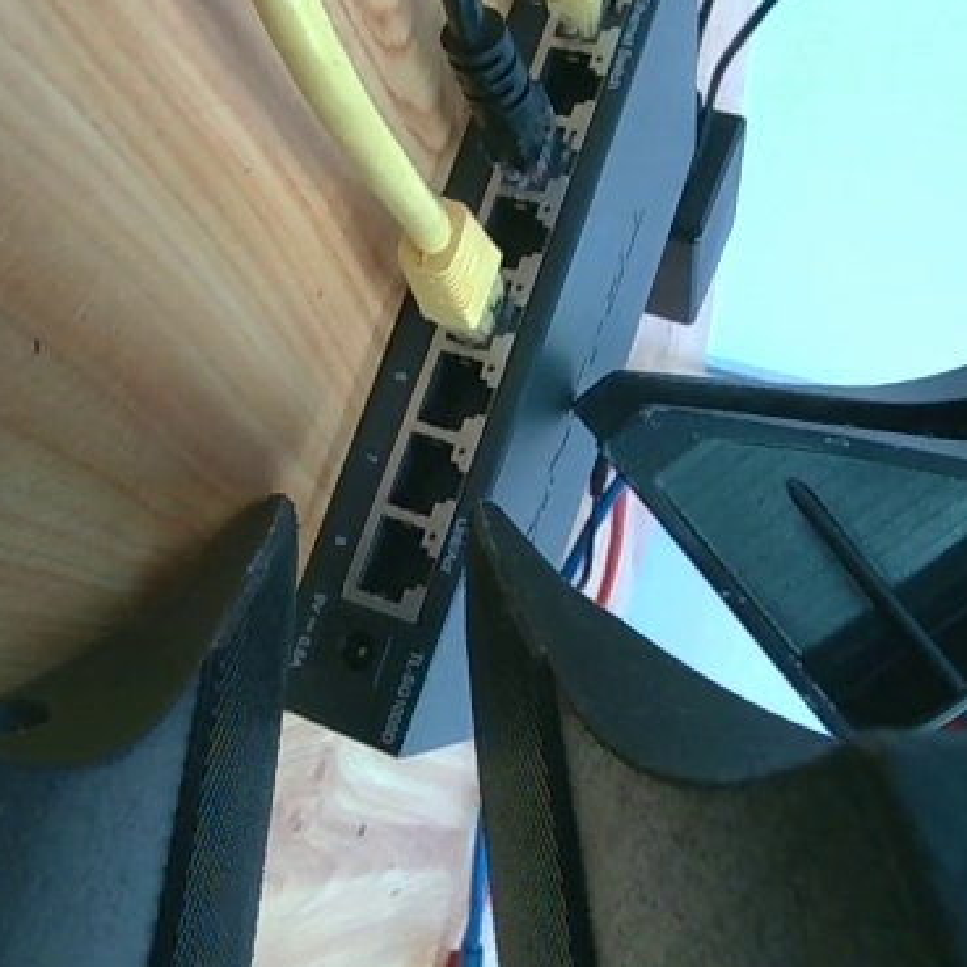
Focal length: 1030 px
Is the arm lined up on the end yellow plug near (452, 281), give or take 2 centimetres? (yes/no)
No
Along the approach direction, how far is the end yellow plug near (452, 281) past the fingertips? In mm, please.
Approx. 22 millimetres
